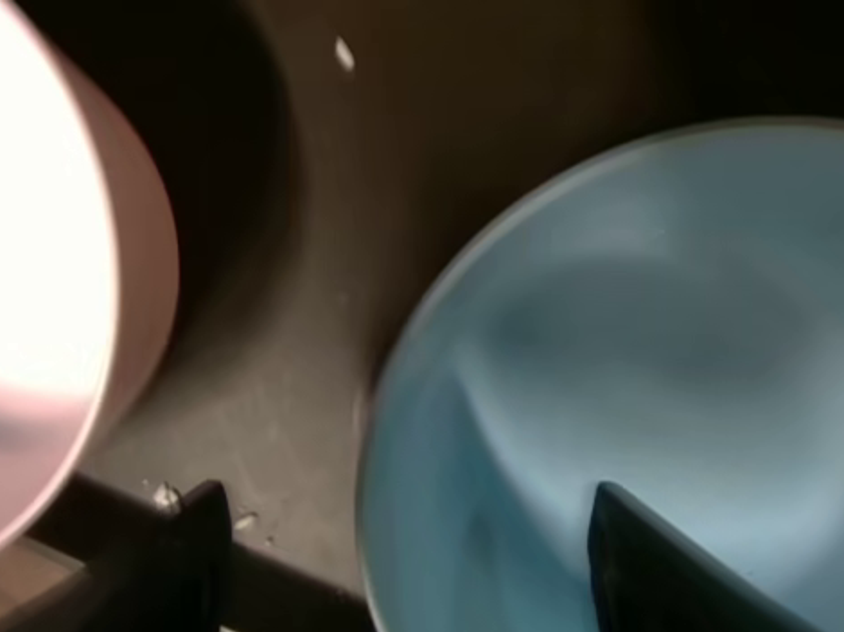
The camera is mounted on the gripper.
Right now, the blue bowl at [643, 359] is 7.0 centimeters from the gripper tips.
